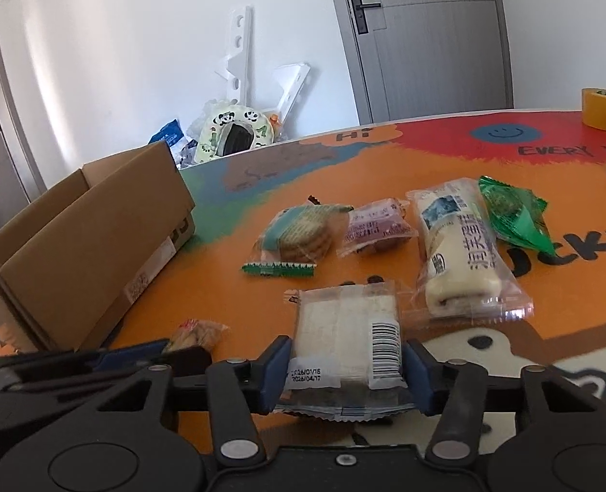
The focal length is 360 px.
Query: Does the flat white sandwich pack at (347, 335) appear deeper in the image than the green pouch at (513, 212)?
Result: No.
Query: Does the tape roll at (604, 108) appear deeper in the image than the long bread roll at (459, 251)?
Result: Yes.
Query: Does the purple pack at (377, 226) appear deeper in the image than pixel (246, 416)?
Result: Yes.
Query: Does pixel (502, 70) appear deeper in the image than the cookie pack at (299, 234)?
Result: Yes.
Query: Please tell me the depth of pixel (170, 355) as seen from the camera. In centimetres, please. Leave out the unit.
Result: 17.2
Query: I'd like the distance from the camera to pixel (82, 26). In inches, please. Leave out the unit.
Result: 67.1
